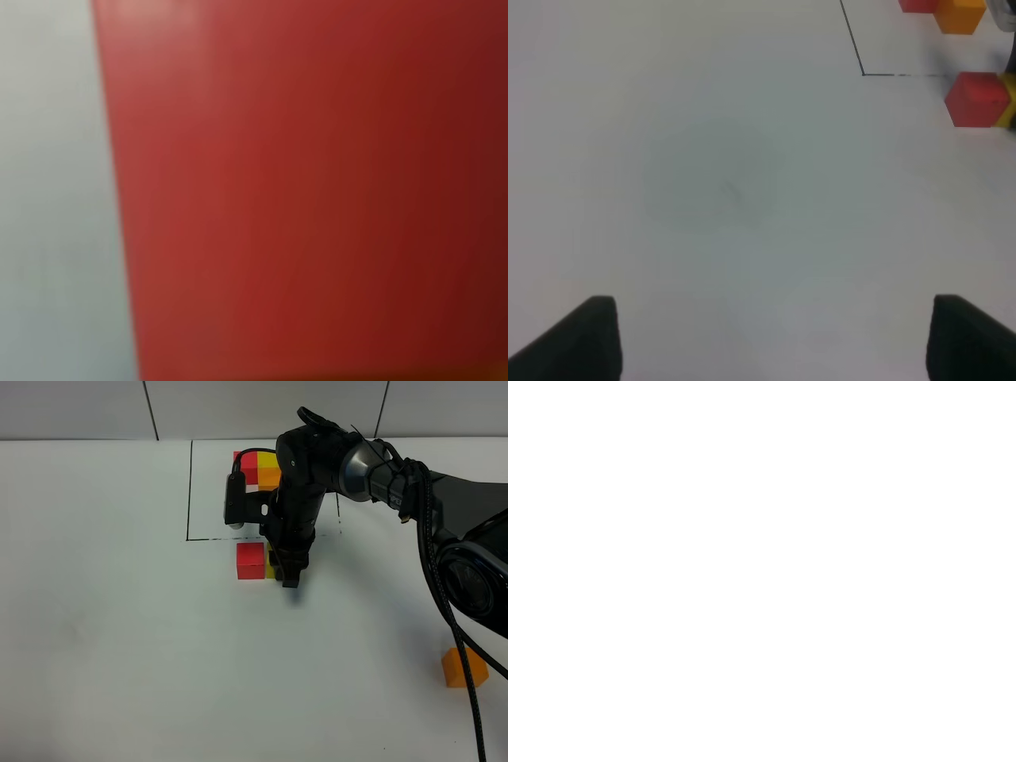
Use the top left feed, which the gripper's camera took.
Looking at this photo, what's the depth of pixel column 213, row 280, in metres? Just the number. 0.082
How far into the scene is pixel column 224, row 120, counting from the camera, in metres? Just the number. 0.079
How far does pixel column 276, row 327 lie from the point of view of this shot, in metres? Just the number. 0.083
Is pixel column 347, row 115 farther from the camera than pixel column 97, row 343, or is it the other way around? pixel column 97, row 343
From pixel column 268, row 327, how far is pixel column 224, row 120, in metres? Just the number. 0.019
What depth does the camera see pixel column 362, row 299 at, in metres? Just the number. 0.081
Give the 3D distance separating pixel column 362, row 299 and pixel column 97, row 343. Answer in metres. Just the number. 0.049
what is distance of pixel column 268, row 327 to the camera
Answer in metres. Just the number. 0.083
